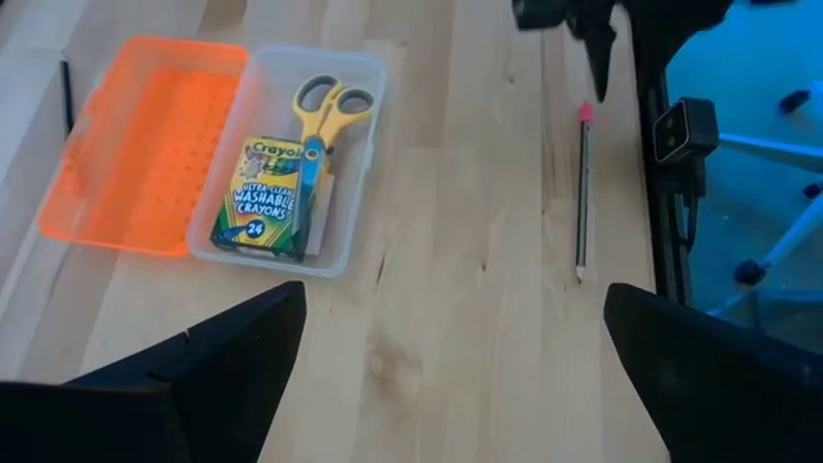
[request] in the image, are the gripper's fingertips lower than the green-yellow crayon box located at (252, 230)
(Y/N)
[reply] Y
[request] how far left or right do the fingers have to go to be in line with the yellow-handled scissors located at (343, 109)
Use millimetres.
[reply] left by 82 millimetres
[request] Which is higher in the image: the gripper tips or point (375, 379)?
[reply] the gripper tips
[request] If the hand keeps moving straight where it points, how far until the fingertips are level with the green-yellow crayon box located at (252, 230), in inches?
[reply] approx. 8.5 inches
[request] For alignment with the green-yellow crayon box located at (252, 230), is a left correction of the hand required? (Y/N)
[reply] Y
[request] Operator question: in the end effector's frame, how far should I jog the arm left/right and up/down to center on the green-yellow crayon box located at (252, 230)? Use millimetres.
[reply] left by 141 millimetres / down by 54 millimetres
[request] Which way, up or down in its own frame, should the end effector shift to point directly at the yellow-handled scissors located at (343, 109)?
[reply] up
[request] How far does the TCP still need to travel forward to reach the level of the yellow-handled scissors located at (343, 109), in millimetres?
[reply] approx. 331 millimetres
